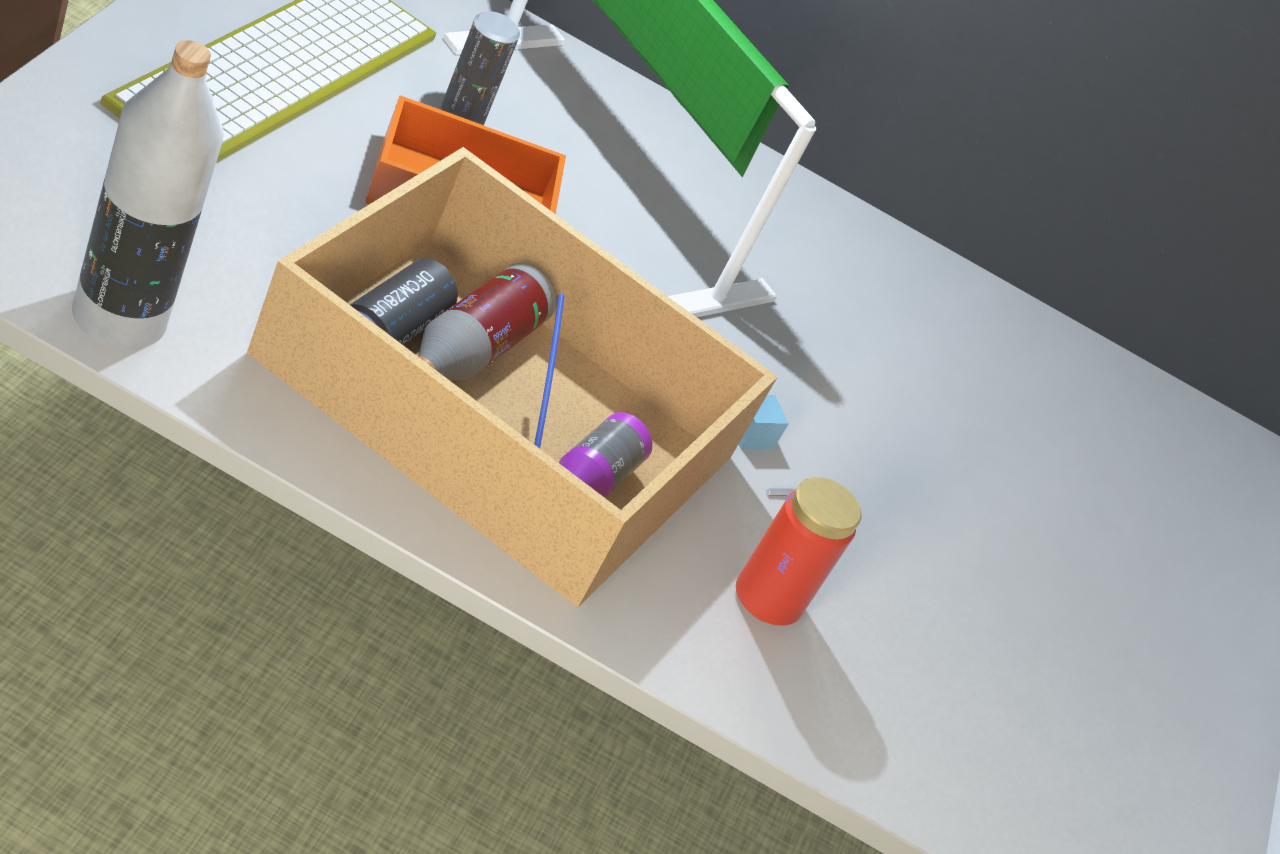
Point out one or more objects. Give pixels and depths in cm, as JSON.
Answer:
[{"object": "jar", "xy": [798, 551], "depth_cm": 188.7}]

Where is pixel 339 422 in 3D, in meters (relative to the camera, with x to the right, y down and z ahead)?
(-0.281, -0.004, 1.932)

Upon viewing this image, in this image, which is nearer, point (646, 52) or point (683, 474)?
point (683, 474)

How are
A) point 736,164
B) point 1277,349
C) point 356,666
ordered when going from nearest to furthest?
point 736,164, point 1277,349, point 356,666

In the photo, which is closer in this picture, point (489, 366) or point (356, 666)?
point (489, 366)

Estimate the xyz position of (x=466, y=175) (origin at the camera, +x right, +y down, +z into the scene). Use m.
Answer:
(-0.177, -0.256, 2.100)

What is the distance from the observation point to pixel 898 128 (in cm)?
245.9

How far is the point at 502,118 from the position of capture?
2.370 meters

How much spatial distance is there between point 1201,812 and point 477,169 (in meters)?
0.956

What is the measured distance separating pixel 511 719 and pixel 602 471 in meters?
1.006

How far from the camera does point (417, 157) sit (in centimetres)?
225.5

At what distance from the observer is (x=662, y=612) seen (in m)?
1.918

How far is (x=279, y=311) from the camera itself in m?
1.905

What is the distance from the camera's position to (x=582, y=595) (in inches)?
73.71

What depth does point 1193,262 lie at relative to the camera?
2421mm

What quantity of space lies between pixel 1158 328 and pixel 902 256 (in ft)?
1.054

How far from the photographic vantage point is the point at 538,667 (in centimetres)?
295.0

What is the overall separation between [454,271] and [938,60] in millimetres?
650
